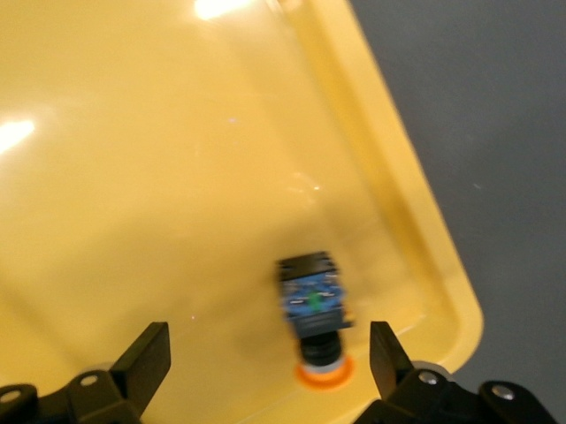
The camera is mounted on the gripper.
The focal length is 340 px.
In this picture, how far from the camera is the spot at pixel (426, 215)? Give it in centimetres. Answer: Roughly 19.6 centimetres.
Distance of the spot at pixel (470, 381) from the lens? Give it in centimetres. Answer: Depth: 26.4 centimetres.
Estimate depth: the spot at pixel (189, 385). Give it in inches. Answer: Depth: 9.1 inches.
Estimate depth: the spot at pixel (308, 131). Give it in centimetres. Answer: Somewhere near 19.4 centimetres.
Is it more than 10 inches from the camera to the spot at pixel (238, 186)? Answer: nope
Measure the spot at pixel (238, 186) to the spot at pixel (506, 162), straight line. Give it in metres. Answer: Just about 0.170 metres.
